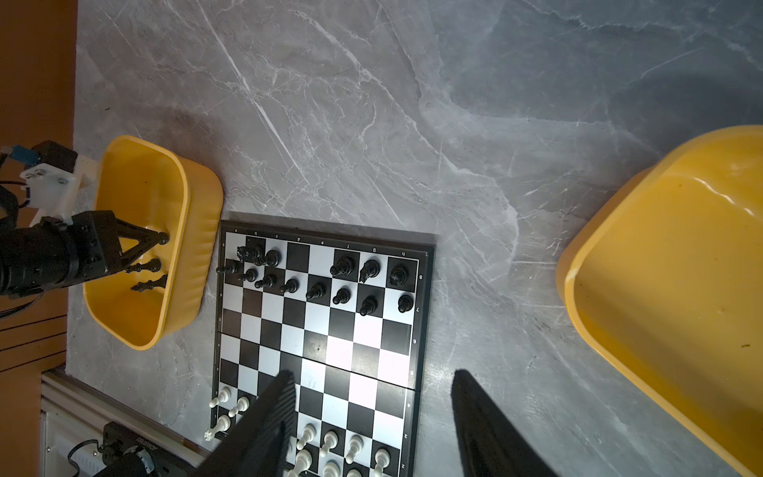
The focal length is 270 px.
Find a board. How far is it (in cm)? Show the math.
Location: (353, 358)
Edges: (306, 448), (327, 234)
Size in pixels = √((327 − 306)² + (448 − 234)²) = 215 px
Actual size ≈ 24.4 cm
Depth = focal length × actual size ÷ size in pixels = 270 × 24.4 ÷ 215 = 30.6 cm
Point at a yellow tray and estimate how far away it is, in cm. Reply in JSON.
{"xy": [661, 267], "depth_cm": 22.5}
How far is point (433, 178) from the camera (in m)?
0.285
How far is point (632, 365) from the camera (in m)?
0.199
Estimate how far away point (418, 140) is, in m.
0.289
